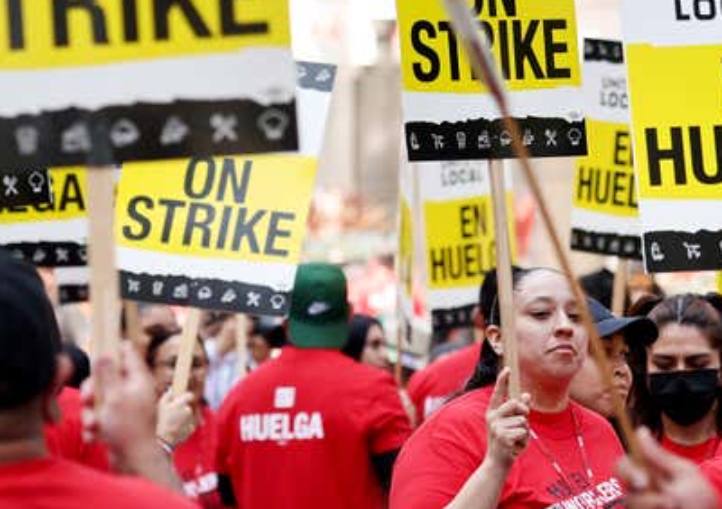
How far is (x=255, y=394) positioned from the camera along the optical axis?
33.0ft

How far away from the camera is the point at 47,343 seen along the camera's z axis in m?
4.00

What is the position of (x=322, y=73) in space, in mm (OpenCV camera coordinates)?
(-171, -799, 9680)

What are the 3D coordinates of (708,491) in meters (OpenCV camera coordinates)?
(0.63, 0.43, 3.96)

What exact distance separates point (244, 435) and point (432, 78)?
3.60 m

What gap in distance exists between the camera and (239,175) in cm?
934

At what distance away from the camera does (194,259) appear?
921cm

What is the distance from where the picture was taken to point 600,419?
267 inches

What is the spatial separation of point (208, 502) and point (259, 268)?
1.77m

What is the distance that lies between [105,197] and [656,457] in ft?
3.86

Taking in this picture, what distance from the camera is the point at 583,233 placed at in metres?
11.8

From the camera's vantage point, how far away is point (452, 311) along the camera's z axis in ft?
41.6

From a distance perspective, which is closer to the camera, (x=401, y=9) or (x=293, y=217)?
(x=401, y=9)

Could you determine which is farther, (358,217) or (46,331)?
(358,217)

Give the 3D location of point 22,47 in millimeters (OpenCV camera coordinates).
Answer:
(-679, -415, 4421)

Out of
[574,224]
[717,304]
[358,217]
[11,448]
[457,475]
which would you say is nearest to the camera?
[11,448]

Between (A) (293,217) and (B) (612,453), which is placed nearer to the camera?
(B) (612,453)

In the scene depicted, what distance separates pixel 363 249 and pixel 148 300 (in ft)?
66.9

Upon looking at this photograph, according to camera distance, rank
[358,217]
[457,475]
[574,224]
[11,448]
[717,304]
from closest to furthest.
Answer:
[11,448], [457,475], [717,304], [574,224], [358,217]

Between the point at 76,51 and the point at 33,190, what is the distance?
3057 mm

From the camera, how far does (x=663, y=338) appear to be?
8474 mm

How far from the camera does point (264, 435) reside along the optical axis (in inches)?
392

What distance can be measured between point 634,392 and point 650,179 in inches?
82.7
